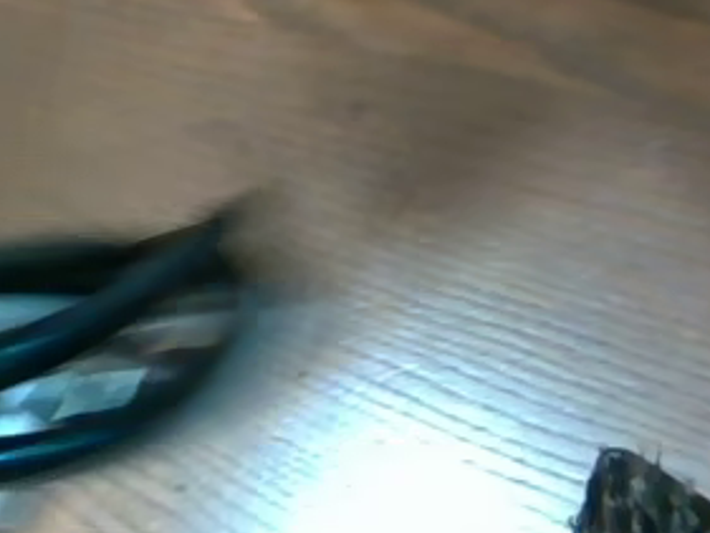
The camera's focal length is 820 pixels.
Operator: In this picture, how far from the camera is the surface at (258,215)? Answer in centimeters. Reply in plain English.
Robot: Measured from the camera, the surface at (258,215) is 24.2 centimeters away.
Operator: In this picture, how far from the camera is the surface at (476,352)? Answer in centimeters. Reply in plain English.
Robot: Measured from the camera, the surface at (476,352) is 21.8 centimeters away.
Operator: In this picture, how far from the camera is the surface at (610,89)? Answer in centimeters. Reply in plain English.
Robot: Measured from the camera, the surface at (610,89) is 20.4 centimeters away.
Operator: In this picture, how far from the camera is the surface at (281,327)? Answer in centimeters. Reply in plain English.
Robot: Measured from the camera, the surface at (281,327) is 24.0 centimeters away.
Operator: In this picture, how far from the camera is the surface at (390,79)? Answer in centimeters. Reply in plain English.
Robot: Measured from the camera, the surface at (390,79) is 22.5 centimeters away.
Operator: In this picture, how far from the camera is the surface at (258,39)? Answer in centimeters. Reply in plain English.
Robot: Measured from the camera, the surface at (258,39) is 24.0 centimeters away.
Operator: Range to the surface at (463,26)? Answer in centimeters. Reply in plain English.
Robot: The depth of the surface at (463,26) is 21.7 centimeters.
